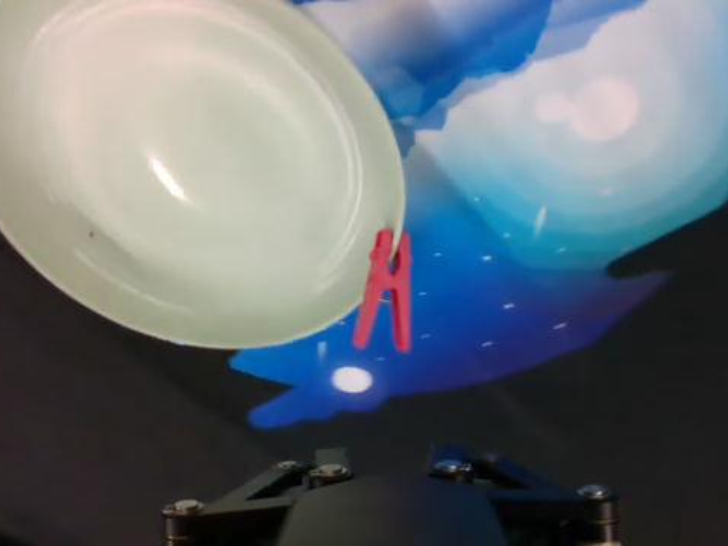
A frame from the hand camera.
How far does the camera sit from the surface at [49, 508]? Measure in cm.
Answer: About 54.7 cm.
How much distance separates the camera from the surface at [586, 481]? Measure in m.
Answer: About 0.452 m.
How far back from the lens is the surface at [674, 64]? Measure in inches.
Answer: About 10.9 in.
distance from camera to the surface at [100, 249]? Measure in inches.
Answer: About 14.2 in.
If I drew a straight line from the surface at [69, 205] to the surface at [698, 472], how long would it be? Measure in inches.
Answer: About 16.0 in.
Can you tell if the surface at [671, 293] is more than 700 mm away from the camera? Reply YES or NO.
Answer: NO.
